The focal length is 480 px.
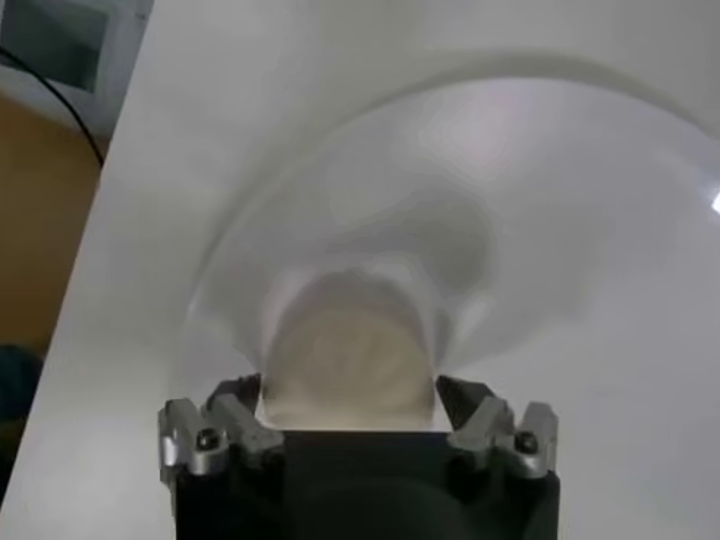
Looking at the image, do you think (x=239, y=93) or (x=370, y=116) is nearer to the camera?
(x=370, y=116)

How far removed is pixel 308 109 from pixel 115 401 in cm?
18.0

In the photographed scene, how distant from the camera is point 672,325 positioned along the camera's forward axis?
0.247 meters

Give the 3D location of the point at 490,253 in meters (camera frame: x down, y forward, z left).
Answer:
(-0.008, 0.240, -0.063)

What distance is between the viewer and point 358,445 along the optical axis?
15.9 centimetres

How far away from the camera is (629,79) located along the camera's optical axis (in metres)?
0.246

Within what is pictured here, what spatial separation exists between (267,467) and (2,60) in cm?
87.2

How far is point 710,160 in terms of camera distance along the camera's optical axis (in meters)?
0.226

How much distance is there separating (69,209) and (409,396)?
983 millimetres

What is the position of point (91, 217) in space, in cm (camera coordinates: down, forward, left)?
(-2.7, 23.7, 13.8)

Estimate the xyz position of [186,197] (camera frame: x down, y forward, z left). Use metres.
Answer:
(-0.037, 0.239, 0.088)

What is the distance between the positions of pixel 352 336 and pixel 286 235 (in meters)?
0.059

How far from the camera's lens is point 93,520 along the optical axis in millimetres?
242

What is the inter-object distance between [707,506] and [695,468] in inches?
0.82

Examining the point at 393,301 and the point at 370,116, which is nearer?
the point at 370,116

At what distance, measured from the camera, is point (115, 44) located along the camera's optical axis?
71.3 centimetres

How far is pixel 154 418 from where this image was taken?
24.2cm

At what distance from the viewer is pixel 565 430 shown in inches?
9.86

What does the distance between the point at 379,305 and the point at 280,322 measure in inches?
1.92

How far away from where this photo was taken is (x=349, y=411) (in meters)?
0.228

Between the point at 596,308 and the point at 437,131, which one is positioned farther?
the point at 596,308
